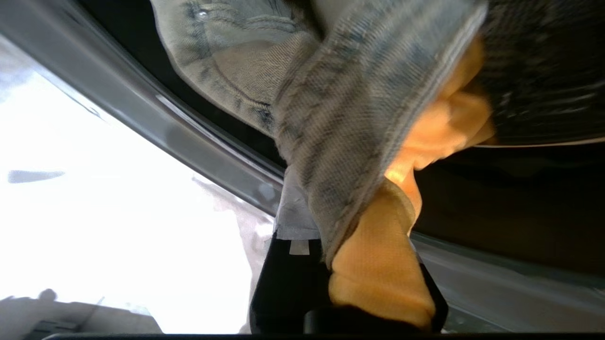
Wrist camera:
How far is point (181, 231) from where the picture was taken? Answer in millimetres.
573mm.
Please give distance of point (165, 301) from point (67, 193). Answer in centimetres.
25.7cm.
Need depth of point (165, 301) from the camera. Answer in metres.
0.560m.
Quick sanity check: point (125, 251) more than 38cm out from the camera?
Yes.
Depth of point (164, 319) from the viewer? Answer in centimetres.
55.6cm.
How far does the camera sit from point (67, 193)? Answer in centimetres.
51.8cm.
